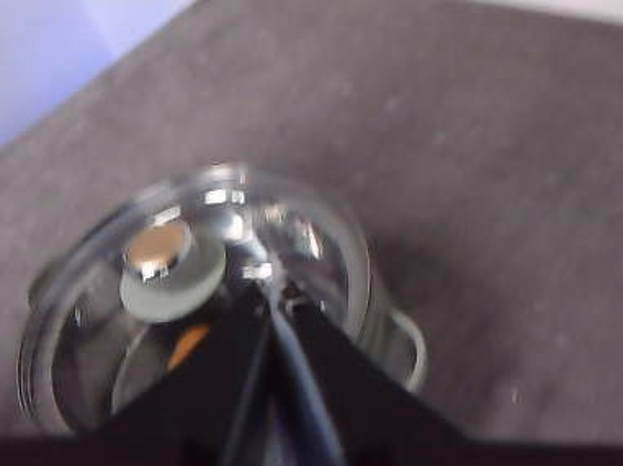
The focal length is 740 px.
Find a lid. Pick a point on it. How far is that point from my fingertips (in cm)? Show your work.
Where the fingertips would meet: at (273, 296), depth ~ 13.4 cm
Lid: at (136, 295), depth ~ 44.5 cm
Forward = object depth - fingertip depth = 44.5 - 13.4 = 31.1 cm
Right of the fingertips ~ -8.3 cm
Down from the fingertips ~ 5.9 cm
Straight-line distance = sqrt(forward**2 + right**2 + down**2) = sqrt(31.1**2 + (-8.3)**2 + 5.9**2) = 32.7 cm
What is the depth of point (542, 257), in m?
0.578
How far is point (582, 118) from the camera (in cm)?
66.7
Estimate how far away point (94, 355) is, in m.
0.531
